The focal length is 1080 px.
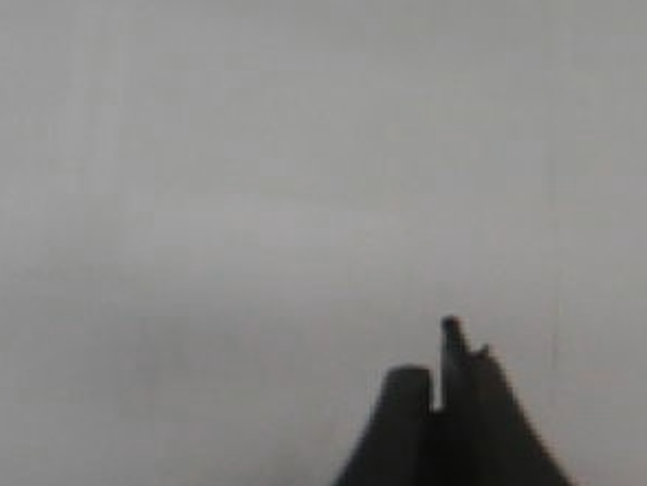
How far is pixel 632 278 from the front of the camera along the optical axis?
0.988 ft

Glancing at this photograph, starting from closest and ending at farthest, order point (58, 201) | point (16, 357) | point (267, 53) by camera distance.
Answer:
point (267, 53) < point (58, 201) < point (16, 357)

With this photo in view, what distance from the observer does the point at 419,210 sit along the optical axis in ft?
0.986

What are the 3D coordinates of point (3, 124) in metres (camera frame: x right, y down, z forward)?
(-0.087, -0.033, 0.306)

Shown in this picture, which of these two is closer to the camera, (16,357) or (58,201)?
(58,201)

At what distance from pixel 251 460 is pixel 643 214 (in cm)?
15.4

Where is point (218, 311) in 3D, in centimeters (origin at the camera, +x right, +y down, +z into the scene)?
(-3.1, 2.0, 33.1)

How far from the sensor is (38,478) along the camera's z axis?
38.4 cm

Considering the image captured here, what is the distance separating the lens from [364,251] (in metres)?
0.312

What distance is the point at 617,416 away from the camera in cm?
32.8

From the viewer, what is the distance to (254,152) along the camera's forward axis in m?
0.299

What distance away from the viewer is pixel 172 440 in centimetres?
36.4

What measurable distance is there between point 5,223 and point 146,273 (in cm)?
4.2

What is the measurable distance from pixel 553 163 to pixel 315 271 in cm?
7.7

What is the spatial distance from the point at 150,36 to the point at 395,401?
0.199m

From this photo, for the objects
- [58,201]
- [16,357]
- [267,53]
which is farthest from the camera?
[16,357]

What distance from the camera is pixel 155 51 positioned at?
287 mm

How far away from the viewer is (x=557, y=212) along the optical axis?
29.4cm

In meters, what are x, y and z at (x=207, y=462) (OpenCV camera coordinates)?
(-0.037, 0.071, 0.368)

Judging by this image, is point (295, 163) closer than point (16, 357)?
Yes

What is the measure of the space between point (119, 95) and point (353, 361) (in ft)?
0.347

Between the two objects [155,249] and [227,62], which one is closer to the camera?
[227,62]

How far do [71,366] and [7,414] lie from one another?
33 mm
